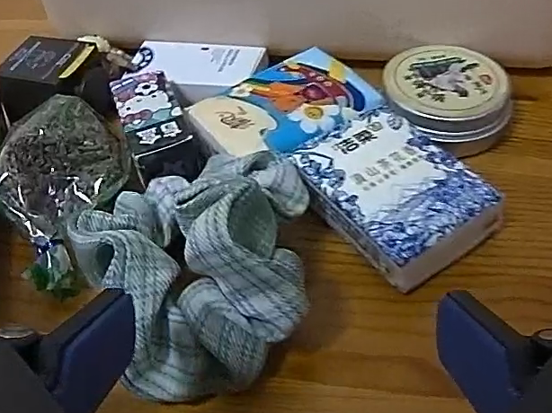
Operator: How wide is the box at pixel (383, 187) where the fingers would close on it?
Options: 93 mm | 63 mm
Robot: 63 mm
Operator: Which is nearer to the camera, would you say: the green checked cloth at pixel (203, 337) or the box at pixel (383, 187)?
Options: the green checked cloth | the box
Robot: the green checked cloth
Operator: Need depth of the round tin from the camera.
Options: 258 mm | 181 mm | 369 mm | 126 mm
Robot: 258 mm
